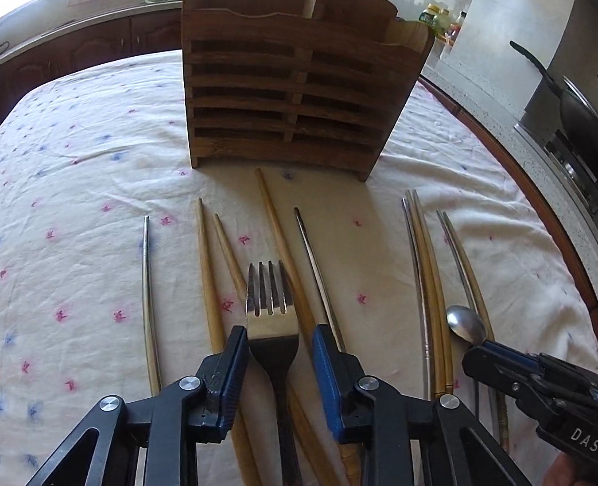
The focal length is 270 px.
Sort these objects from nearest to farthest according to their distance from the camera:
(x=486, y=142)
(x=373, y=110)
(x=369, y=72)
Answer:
(x=369, y=72) → (x=373, y=110) → (x=486, y=142)

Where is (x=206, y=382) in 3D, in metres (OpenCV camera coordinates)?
(-0.030, 0.046, 0.078)

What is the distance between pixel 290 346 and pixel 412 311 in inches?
3.37

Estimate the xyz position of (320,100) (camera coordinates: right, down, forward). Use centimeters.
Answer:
(1.5, -9.2, 15.9)

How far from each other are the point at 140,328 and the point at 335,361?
0.307 ft

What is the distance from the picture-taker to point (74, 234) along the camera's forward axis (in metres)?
0.13

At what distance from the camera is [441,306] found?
16.0 cm

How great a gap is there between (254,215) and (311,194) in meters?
0.05

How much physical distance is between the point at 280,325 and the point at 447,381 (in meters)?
0.11

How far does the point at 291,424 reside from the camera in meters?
0.10

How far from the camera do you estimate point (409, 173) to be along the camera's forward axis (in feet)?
0.80

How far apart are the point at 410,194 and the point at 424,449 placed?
0.667 feet

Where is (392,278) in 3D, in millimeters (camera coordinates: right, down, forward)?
(60, 22, 167)

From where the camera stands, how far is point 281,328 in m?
0.12

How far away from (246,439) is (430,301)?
0.14 m

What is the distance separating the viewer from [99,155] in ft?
0.57

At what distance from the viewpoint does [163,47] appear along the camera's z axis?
2.704 ft

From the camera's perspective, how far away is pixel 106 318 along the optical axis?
0.362 ft

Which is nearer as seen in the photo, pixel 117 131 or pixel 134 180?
pixel 134 180

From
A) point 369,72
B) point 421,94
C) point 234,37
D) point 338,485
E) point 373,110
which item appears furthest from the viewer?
point 421,94

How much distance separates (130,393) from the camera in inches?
3.69

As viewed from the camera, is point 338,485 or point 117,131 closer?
point 338,485
